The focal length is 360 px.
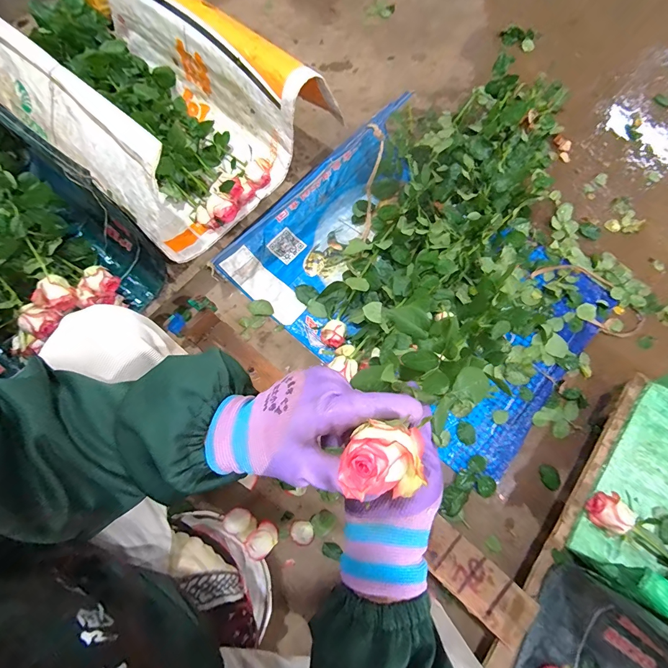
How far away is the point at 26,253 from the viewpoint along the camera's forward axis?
2.245ft

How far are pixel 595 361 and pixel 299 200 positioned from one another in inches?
31.85

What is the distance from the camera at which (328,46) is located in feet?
3.87

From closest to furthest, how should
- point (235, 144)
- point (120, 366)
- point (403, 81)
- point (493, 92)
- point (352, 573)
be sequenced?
point (352, 573) → point (120, 366) → point (235, 144) → point (493, 92) → point (403, 81)

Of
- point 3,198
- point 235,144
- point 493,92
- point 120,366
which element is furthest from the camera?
point 493,92

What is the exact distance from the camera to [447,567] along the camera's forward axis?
2.000 ft

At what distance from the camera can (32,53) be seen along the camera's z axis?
65.1cm

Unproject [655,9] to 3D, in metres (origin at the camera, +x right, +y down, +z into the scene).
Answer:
(1.112, -1.121, 1.230)

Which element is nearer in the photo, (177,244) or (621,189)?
(177,244)

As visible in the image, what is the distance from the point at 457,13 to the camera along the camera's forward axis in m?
1.21

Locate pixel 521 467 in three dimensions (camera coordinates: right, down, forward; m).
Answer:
(0.395, 0.282, 0.750)

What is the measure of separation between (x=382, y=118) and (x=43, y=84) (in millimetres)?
674

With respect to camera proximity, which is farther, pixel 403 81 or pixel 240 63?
pixel 403 81

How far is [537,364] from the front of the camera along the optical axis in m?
0.80

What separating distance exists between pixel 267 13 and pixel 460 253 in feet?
3.71

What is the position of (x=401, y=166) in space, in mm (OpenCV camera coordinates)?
(185, -457, 969)

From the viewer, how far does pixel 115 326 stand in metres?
0.38

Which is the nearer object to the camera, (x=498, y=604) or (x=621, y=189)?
(x=498, y=604)

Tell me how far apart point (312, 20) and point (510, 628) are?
1.72 metres

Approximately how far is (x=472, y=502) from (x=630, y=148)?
43.23 inches

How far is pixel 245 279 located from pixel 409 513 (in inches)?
28.76

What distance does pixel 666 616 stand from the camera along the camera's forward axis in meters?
0.44

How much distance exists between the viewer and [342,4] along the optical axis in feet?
4.10
